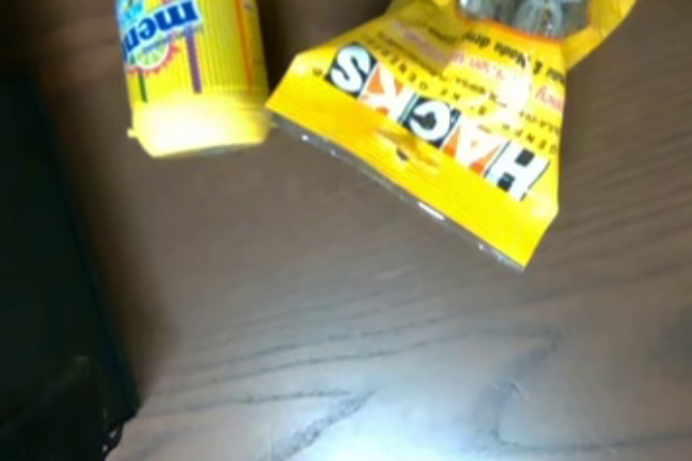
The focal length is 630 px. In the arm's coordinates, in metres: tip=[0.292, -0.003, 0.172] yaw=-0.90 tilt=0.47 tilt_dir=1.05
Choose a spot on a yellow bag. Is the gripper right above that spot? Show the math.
Yellow bag: pixel (495, 43)
Spot straight below the gripper: (480, 257)
Gap right in the picture ≈ 0.009 m
Gap up in the picture ≈ 0.080 m
Picture right, in the arm's axes = (cos(yaw), sin(yaw)) = (cos(-0.90), sin(-0.90)) = (0.622, -0.783)
Picture up, in the arm's axes = (-sin(yaw), cos(yaw)) = (0.783, 0.622)
Move = gap right × picture right + gap up × picture up = 0.009 × (0.622, -0.783) + 0.080 × (0.783, 0.622) = (0.068, 0.043) m
Goal = tip + move = (0.292, -0.003) + (0.068, 0.043) = (0.360, 0.040) m
Distance to move = √(0.068² + 0.043²) = 0.080 m
Lined up (within 0.02 m)? 0.080 ≥ 0.02, so no
